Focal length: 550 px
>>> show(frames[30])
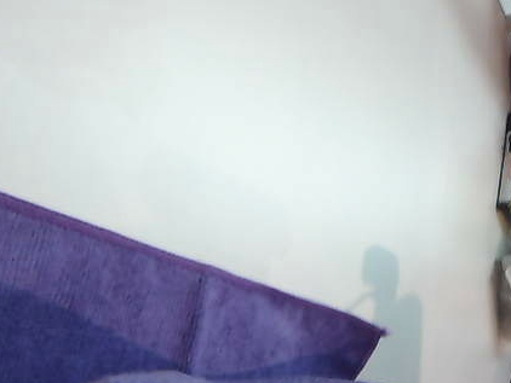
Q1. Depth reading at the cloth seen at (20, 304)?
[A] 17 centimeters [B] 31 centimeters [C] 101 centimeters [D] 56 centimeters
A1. [A] 17 centimeters

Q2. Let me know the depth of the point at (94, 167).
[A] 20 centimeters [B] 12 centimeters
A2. [A] 20 centimeters

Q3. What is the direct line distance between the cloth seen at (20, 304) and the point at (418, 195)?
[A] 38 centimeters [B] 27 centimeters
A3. [A] 38 centimeters

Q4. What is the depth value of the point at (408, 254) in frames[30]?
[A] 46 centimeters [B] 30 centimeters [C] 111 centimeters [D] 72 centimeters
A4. [A] 46 centimeters

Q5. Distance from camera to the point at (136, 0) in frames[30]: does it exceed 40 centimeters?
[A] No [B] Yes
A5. [A] No

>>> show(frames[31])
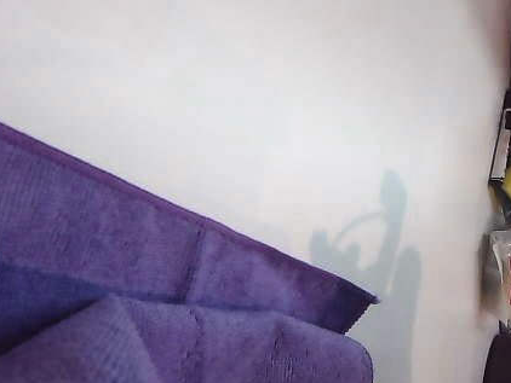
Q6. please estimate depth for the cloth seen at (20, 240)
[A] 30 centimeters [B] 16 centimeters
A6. [B] 16 centimeters

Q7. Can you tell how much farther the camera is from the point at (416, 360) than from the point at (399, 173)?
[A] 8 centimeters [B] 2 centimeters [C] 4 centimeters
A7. [A] 8 centimeters

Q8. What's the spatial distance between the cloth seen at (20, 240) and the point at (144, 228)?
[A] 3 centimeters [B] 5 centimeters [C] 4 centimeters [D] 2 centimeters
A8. [B] 5 centimeters

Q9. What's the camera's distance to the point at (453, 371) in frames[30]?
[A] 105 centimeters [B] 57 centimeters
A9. [B] 57 centimeters

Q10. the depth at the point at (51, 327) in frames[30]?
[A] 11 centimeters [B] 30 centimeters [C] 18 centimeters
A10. [C] 18 centimeters

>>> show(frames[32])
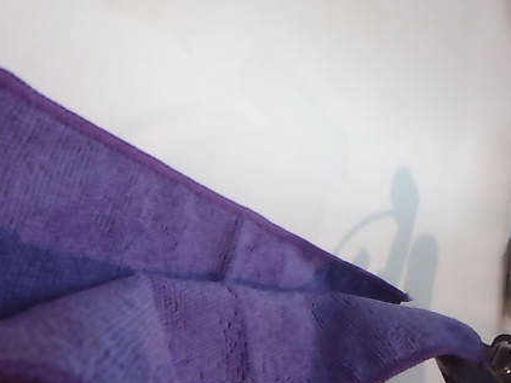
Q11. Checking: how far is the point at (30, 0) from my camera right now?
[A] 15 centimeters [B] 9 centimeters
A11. [A] 15 centimeters

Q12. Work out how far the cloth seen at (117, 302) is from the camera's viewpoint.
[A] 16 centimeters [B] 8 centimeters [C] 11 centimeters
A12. [A] 16 centimeters

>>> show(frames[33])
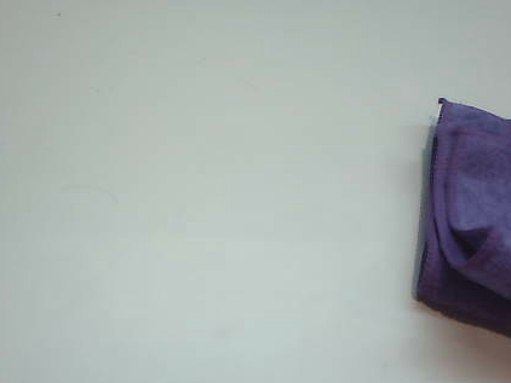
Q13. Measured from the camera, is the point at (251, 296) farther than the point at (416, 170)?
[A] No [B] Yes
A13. [A] No

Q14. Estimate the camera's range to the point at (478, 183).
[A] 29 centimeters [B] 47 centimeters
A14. [A] 29 centimeters

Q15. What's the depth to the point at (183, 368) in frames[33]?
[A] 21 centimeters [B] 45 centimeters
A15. [A] 21 centimeters

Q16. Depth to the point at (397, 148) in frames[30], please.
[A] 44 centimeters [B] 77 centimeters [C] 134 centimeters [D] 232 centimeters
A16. [A] 44 centimeters

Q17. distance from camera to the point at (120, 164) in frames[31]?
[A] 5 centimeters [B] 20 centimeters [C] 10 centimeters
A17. [B] 20 centimeters

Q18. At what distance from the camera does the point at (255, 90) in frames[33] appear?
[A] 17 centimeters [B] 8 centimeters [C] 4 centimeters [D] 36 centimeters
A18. [D] 36 centimeters

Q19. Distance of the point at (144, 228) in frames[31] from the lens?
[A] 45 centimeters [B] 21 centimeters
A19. [B] 21 centimeters

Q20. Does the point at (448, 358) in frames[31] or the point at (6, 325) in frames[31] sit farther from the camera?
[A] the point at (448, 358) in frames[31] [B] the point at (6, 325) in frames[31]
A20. [A] the point at (448, 358) in frames[31]

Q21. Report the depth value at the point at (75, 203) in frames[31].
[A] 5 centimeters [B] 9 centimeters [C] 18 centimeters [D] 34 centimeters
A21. [C] 18 centimeters

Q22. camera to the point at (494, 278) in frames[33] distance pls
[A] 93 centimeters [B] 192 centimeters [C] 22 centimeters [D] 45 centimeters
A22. [C] 22 centimeters

